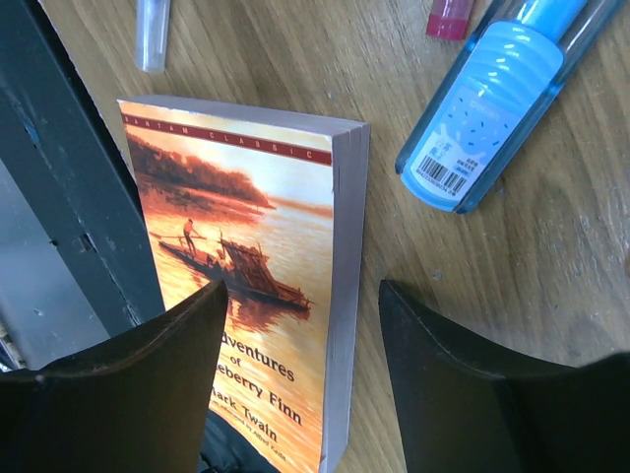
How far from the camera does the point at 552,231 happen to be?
0.112 metres

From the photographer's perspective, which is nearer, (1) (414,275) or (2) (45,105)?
(1) (414,275)

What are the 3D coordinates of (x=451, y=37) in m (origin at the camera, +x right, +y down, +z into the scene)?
(0.034, -0.052, 0.099)

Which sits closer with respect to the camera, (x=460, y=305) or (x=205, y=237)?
(x=460, y=305)

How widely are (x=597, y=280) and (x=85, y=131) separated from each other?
0.246 m

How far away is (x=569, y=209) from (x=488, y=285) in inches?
1.38

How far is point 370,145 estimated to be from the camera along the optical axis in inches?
5.10

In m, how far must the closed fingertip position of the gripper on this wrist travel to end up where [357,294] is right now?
0.025

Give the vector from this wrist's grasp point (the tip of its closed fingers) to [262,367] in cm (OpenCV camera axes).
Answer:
(-2.0, 4.0, 3.1)

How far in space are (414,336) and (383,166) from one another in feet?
0.196

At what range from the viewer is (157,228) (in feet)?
0.589

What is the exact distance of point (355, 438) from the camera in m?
0.205

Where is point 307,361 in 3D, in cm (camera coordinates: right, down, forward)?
(-0.4, 5.0, 15.7)

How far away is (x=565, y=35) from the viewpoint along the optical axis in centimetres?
8.4

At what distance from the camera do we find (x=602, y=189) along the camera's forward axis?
101mm

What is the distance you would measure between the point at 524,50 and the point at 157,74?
144 mm

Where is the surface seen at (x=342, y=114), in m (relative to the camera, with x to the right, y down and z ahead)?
(0.008, -0.042, 0.130)

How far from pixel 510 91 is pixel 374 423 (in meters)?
0.163

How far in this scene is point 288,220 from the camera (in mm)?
133

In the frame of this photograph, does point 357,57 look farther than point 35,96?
No

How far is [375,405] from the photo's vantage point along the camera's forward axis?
0.607 feet

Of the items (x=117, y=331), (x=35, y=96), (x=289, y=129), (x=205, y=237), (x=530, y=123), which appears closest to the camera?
(x=530, y=123)

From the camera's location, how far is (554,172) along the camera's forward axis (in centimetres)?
10.5

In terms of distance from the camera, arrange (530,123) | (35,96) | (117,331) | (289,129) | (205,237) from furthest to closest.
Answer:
(117,331), (35,96), (205,237), (289,129), (530,123)

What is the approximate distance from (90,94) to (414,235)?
17.8 centimetres

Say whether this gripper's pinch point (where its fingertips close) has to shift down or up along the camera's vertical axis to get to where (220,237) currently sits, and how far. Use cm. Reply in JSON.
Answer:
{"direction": "up", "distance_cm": 2.0}

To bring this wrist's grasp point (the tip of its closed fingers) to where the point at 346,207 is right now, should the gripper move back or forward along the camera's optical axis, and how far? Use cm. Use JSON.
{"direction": "back", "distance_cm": 2.2}
